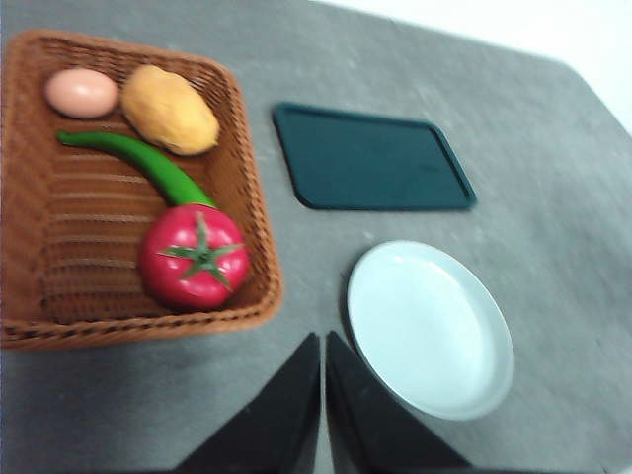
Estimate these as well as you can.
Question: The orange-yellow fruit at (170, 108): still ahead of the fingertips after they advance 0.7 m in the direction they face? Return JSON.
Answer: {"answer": false}

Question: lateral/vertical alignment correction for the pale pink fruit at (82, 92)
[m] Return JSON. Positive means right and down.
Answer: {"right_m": -0.213, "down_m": -0.052}

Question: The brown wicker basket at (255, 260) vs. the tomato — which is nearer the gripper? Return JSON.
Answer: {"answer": "tomato"}

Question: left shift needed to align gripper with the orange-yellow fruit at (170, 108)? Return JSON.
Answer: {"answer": true}

